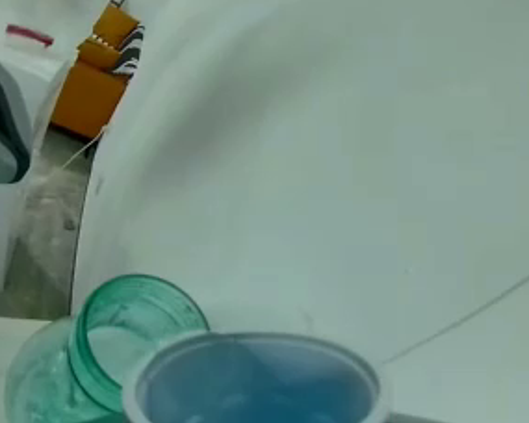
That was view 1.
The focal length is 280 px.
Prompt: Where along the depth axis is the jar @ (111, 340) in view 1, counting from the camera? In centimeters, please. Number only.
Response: 10.2

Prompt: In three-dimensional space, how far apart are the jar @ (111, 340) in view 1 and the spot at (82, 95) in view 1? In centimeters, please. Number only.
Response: 173.9

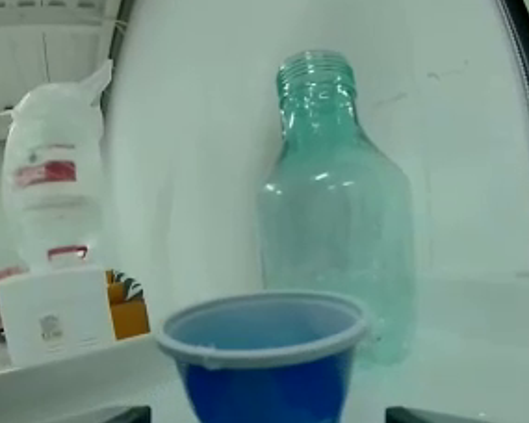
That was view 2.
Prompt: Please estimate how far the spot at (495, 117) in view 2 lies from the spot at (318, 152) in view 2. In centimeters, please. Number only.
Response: 17.0

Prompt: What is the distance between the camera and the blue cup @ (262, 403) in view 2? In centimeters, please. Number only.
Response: 6.4

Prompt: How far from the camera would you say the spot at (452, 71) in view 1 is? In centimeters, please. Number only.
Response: 17.8

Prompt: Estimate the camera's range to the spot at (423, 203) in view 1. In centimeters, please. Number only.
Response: 16.2

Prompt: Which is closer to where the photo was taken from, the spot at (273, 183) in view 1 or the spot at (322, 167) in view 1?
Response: spot at (322, 167) in view 1

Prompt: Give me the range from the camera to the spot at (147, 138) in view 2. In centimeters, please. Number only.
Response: 126.0

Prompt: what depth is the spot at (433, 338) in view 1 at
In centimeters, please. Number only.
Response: 12.8

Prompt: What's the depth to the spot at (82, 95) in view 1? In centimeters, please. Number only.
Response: 138.1

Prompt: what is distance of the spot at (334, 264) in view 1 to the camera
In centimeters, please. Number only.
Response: 19.2

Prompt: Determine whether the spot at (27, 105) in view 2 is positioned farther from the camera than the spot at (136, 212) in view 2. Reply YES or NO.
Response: NO

